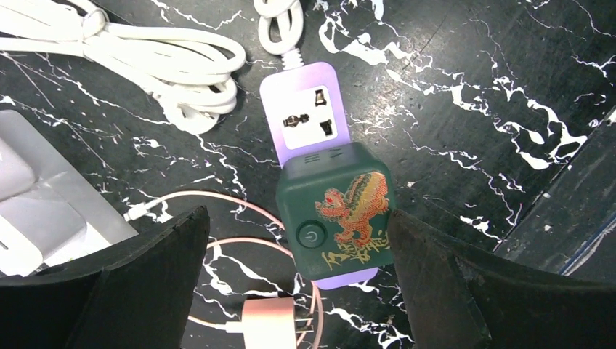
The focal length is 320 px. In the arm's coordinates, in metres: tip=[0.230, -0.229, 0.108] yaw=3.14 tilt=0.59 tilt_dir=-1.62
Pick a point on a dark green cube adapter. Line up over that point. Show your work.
Dark green cube adapter: pixel (338, 217)
Where the gripper would land: (297, 212)
Offset right in the picture: about 0.019 m
Offset up in the picture: about -0.003 m
Picture right, in the arm's axes = (cos(yaw), sin(yaw)) = (cos(3.14), sin(3.14)) = (-1.000, 0.002)
Picture up, in the arm's axes = (-sin(yaw), cos(yaw)) = (-0.002, -1.000)
Move = offset right * picture right + offset up * picture up = 0.019 * (-1.000, 0.002) + (-0.003) * (-0.002, -1.000) = (-0.019, 0.003) m
Goal = tip + move = (0.230, -0.229) + (-0.019, 0.003) = (0.211, -0.226) m
Distance to move = sqrt((-0.019)^2 + 0.003^2) = 0.019 m
Lined up to begin with (within 0.02 m)? 0.019 < 0.02, so yes
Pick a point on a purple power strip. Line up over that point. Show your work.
Purple power strip: pixel (305, 123)
Where the gripper would land: (297, 212)
Offset right in the picture: about 0.006 m
Offset up in the picture: about 0.035 m
Picture right, in the arm's axes = (cos(yaw), sin(yaw)) = (cos(3.14), sin(3.14)) = (-1.000, 0.002)
Picture up, in the arm's axes = (-sin(yaw), cos(yaw)) = (-0.002, -1.000)
Move = offset right * picture right + offset up * picture up = 0.006 * (-1.000, 0.002) + 0.035 * (-0.002, -1.000) = (-0.006, -0.035) m
Goal = tip + move = (0.230, -0.229) + (-0.006, -0.035) = (0.224, -0.264) m
Distance to move = sqrt((-0.006)^2 + (-0.035)^2) = 0.036 m
Lined up to begin with (within 0.02 m)? 0.036 >= 0.02, so no
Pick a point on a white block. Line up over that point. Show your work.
White block: pixel (29, 217)
Where the gripper would land: (297, 212)
Offset right in the picture: about -0.158 m
Offset up in the picture: about -0.015 m
Picture right, in the arm's axes = (cos(yaw), sin(yaw)) = (cos(3.14), sin(3.14)) = (-1.000, 0.002)
Picture up, in the arm's axes = (-sin(yaw), cos(yaw)) = (-0.002, -1.000)
Move = offset right * picture right + offset up * picture up = -0.158 * (-1.000, 0.002) + (-0.015) * (-0.002, -1.000) = (0.158, 0.015) m
Goal = tip + move = (0.230, -0.229) + (0.158, 0.015) = (0.388, -0.214) m
Distance to move = sqrt(0.158^2 + 0.015^2) = 0.159 m
Lined up to begin with (within 0.02 m)? 0.159 >= 0.02, so no
